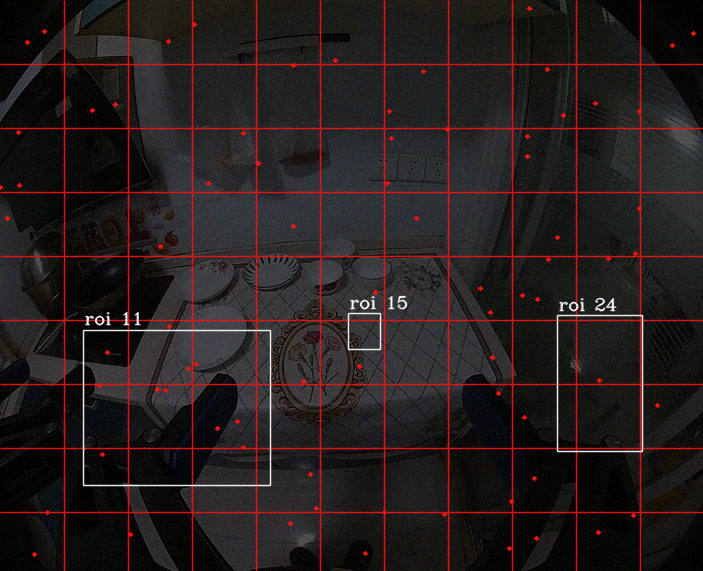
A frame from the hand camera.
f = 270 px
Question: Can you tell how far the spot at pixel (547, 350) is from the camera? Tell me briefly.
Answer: 0.576 m or so.

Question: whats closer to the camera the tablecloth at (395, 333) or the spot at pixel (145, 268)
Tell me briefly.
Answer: the tablecloth at (395, 333)

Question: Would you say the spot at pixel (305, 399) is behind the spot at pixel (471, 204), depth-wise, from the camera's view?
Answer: no

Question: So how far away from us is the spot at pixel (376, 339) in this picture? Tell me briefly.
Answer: Depth: 0.647 m.

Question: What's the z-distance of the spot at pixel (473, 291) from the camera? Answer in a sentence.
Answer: It's 0.920 m away.

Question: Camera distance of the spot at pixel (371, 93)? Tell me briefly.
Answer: Estimated at 0.596 m.

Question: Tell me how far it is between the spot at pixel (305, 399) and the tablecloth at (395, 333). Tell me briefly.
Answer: 0.274 m

